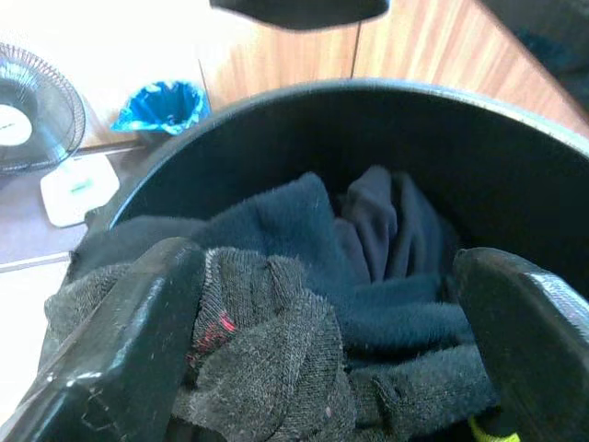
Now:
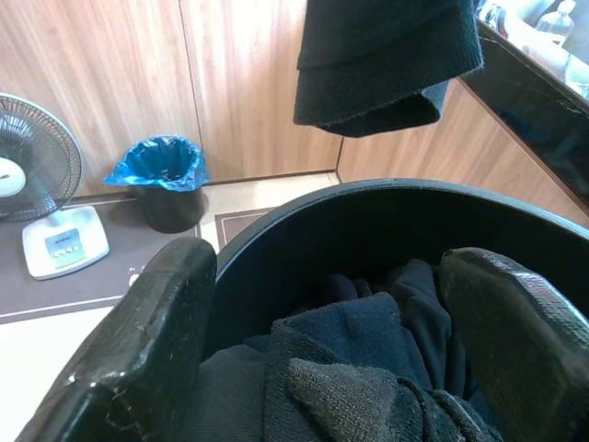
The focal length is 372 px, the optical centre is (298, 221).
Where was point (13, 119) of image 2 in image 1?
[15, 67]
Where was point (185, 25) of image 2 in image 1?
out of view
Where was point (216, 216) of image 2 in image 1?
hidden
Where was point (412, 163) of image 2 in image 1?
hidden
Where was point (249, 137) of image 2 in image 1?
[252, 76]
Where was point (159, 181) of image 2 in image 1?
[164, 126]
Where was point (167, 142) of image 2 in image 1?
[170, 86]
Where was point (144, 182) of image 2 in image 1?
[148, 127]
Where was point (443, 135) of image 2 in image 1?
[449, 59]
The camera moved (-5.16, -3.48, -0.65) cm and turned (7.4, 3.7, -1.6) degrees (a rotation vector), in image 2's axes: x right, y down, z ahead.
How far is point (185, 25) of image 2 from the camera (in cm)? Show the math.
In image 1: out of view, so can't triangulate
Depth by eye ~ 88.0 cm
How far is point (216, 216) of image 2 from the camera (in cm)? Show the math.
In image 1: hidden, so can't triangulate
Depth by eye ~ 123.9 cm
